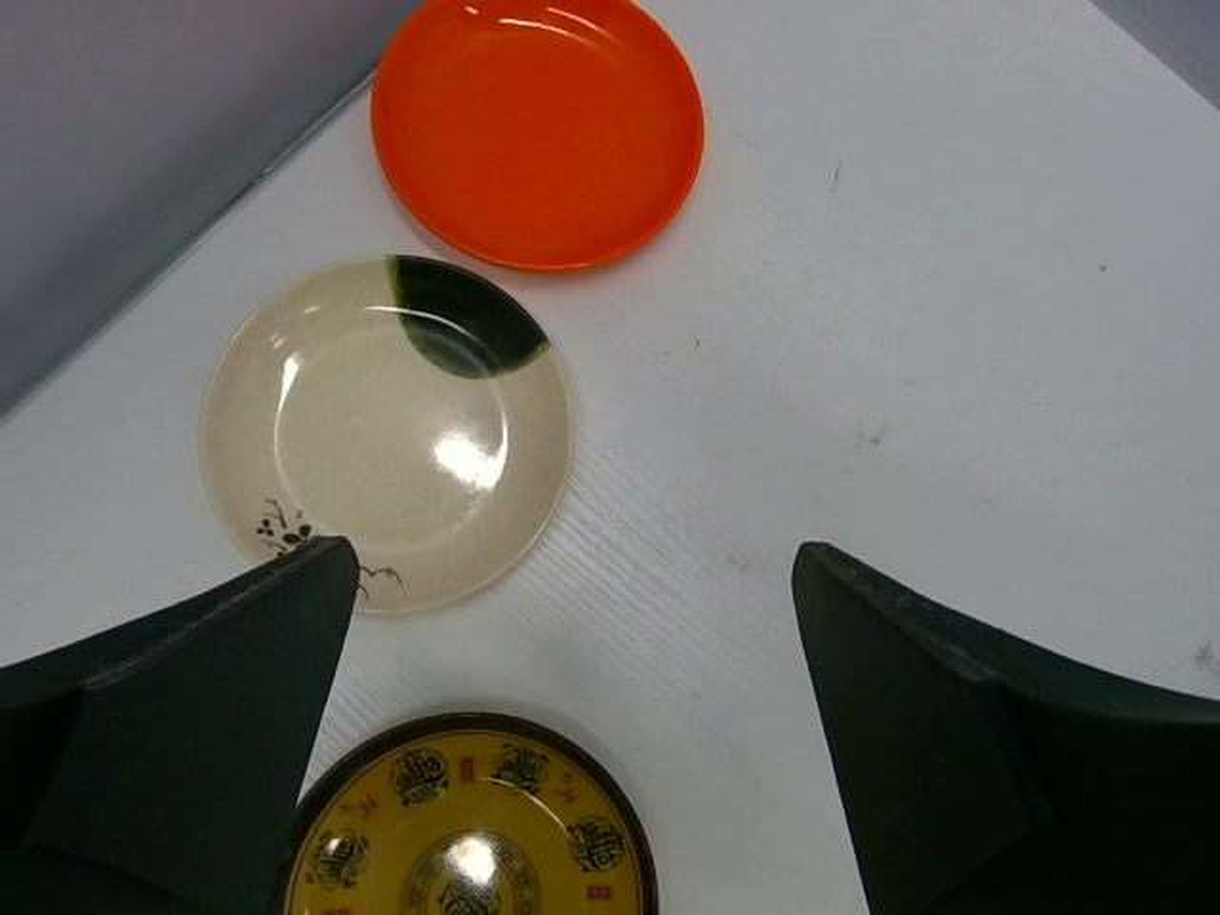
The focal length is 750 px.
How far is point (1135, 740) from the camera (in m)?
0.06
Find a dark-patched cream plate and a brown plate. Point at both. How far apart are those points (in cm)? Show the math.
Dark-patched cream plate: pixel (386, 429), depth ≈ 31.8 cm
Brown plate: pixel (467, 839), depth ≈ 29.4 cm
Gap in the image plane ≈ 16.9 cm
Depth gap = 31.8 - 29.4 = 2.4 cm
Distance = sqrt(gap in the image plane^2 + depth gap^2) = sqrt(16.9^2 + 2.4^2) = 17.1 cm
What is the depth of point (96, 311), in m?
0.32
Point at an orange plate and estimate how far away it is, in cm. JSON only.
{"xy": [538, 124], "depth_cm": 34.8}
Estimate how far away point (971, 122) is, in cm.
38.4
